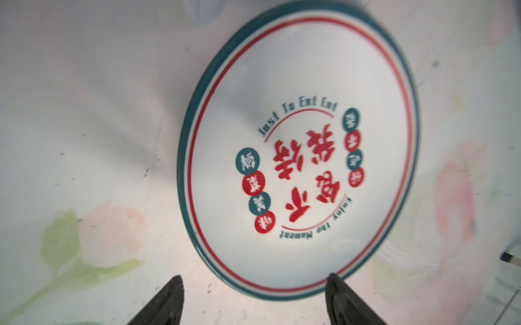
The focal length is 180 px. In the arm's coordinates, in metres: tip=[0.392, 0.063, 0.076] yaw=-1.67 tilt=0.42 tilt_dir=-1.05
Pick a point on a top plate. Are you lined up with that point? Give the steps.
Top plate: at (299, 141)
Spot straight below the gripper: (234, 232)
Error right in the picture ~ 0.056 m
Error up in the picture ~ 0.061 m
Picture right, in the arm's axes = (cos(yaw), sin(yaw)) = (cos(-1.67), sin(-1.67)) = (-0.099, -0.995)
Picture up, in the arm's axes = (-sin(yaw), cos(yaw)) = (0.995, -0.099)
Move = error right * picture right + error up * picture up = 0.056 * (-0.099, -0.995) + 0.061 * (0.995, -0.099) = (0.055, -0.062) m
Target = tip + move = (0.392, 0.063) + (0.055, -0.062) = (0.447, 0.001) m
Distance to move = sqrt(0.055**2 + (-0.062)**2) = 0.083 m
Lined up (within 0.02 m)? 0.083 >= 0.02, so no
